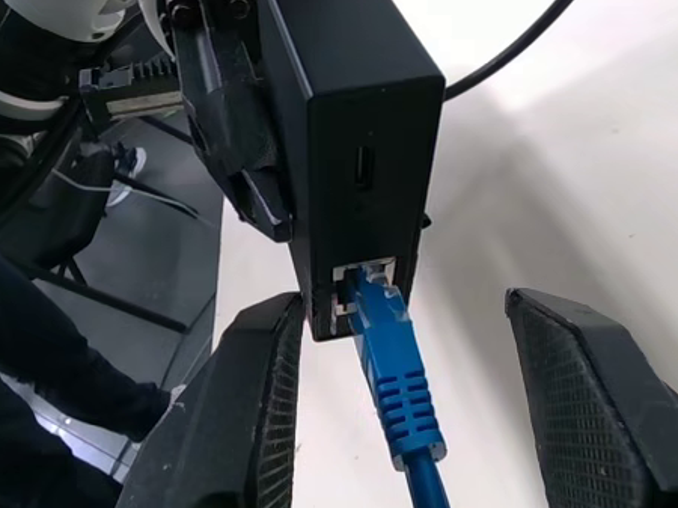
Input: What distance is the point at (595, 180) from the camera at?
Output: 23.1 centimetres or so.
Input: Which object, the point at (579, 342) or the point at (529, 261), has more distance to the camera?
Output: It's the point at (529, 261).
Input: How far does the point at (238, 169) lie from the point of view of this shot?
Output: About 11.1 centimetres.
